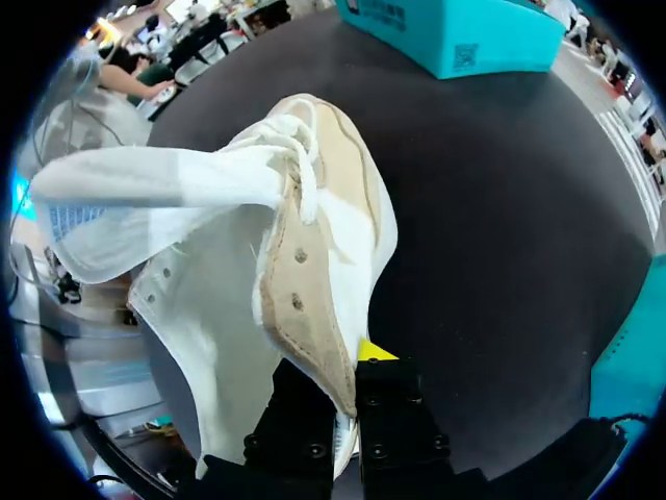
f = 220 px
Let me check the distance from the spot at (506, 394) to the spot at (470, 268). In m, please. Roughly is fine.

I'd say 0.13m.

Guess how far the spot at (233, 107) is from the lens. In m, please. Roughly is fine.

About 0.28m from the camera.

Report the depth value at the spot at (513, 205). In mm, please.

It's about 161mm away.

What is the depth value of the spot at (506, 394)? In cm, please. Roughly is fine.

Depth: 13cm.

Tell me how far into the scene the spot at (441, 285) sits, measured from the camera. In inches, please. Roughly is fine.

Roughly 7in.

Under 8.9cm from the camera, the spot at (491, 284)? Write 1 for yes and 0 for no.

0

